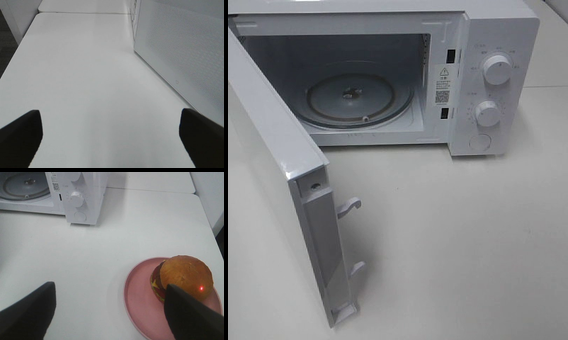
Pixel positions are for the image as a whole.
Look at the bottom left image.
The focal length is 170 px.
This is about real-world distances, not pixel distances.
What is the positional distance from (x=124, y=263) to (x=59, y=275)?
0.545ft

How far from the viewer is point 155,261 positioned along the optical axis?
0.437 meters

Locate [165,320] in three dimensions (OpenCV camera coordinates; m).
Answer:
(0.108, 0.143, 0.357)

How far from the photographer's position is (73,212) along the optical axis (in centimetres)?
51.0

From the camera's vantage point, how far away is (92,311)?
37.3 centimetres

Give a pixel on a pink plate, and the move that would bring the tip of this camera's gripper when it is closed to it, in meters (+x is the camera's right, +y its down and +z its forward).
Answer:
[140,302], offset (0.060, 0.082, 0.260)

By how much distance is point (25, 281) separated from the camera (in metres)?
0.420

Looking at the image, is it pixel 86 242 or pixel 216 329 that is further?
pixel 86 242

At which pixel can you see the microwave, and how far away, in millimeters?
(84,196), 468 millimeters

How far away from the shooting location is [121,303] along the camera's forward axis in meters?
0.385

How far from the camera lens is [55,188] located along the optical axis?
0.480m

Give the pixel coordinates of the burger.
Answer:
(183, 277)

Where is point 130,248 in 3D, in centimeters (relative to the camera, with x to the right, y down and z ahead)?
(5.1, -0.2, 49.2)

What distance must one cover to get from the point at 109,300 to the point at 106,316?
35 millimetres

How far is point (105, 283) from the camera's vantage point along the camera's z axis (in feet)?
1.369

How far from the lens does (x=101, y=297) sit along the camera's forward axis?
1.292ft

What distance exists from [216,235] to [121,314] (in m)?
0.410

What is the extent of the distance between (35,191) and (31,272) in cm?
28.8

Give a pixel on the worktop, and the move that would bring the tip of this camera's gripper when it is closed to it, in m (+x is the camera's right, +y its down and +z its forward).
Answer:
[88, 260], offset (-0.065, -0.004, 0.343)

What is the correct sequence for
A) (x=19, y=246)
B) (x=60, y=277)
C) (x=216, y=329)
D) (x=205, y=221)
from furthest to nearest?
(x=205, y=221) > (x=19, y=246) > (x=60, y=277) > (x=216, y=329)

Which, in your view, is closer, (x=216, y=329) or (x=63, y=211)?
(x=216, y=329)
